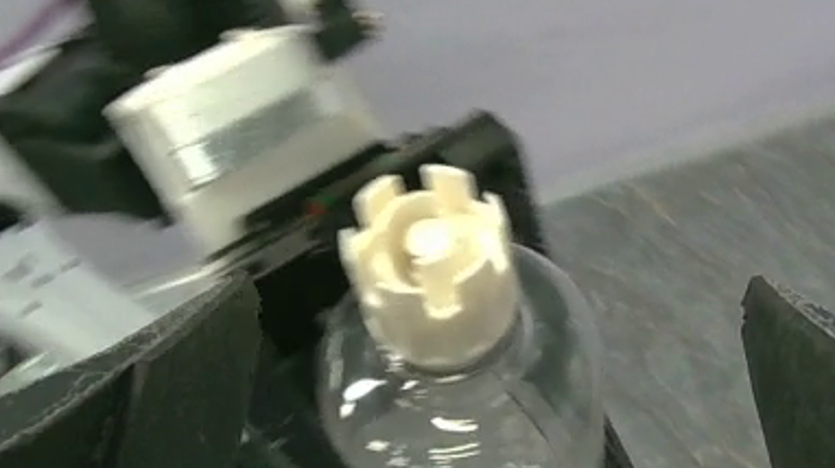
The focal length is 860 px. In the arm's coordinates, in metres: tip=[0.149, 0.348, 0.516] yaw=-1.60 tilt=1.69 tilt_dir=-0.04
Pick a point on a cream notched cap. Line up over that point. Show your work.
Cream notched cap: at (425, 256)
Going straight down, the gripper lands at: (533, 456)
Gap right in the image ≈ -0.014 m
Gap up in the image ≈ 0.013 m
Image right, in the arm's axes = (cos(yaw), sin(yaw)) = (cos(-1.60), sin(-1.60)) = (-0.029, -1.000)
Image up, in the arm's axes = (-sin(yaw), cos(yaw)) = (1.000, -0.029)
Move = gap right × image right + gap up × image up = -0.014 × (-0.029, -1.000) + 0.013 × (1.000, -0.029) = (0.013, 0.014) m
New position = tip + move = (0.149, 0.348) + (0.013, 0.014) = (0.162, 0.362) m
Distance to move = √(0.013² + 0.014²) = 0.019 m
Lined up to begin with (within 0.02 m)? 0.019 < 0.02, so yes
